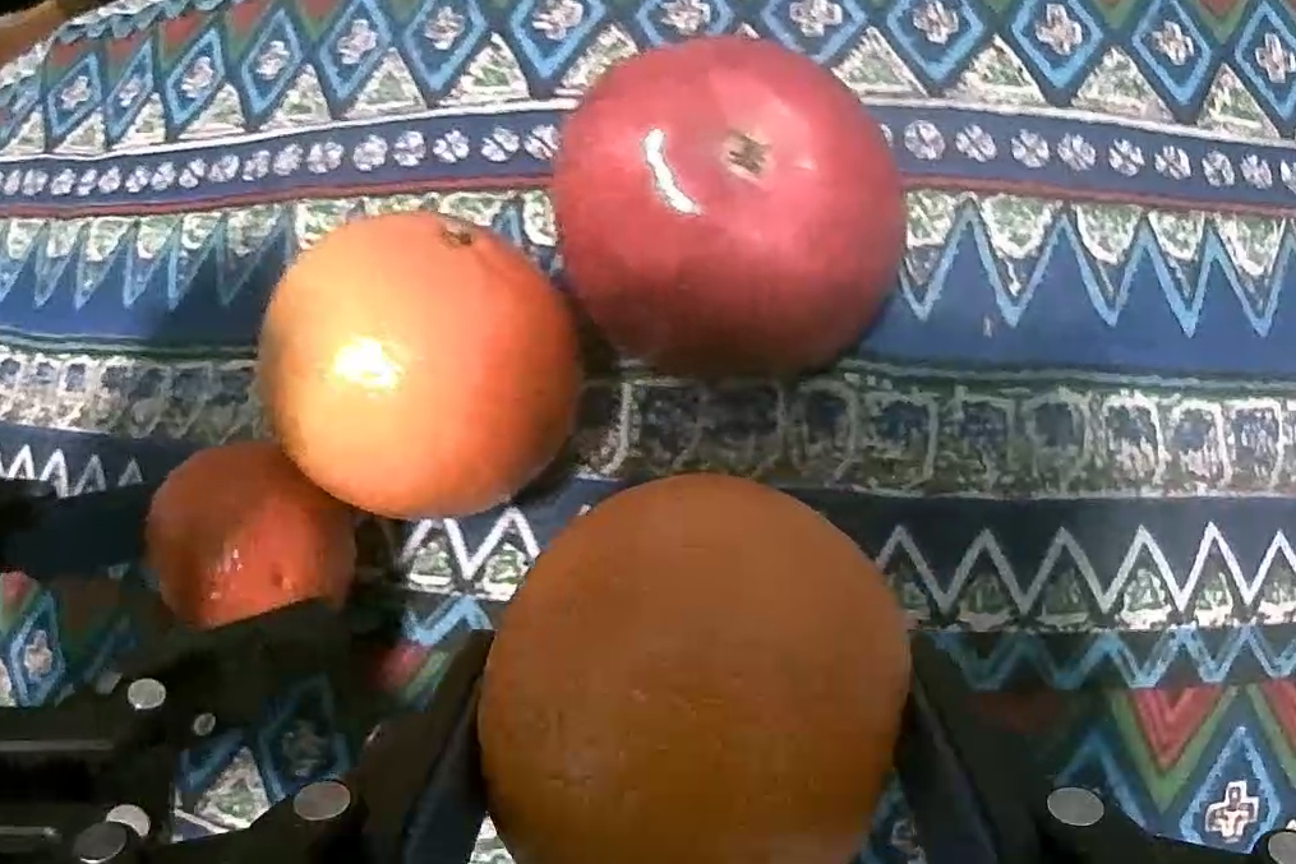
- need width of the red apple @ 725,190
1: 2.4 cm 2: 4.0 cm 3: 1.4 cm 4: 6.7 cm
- 4
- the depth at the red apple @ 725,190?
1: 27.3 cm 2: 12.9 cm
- 2
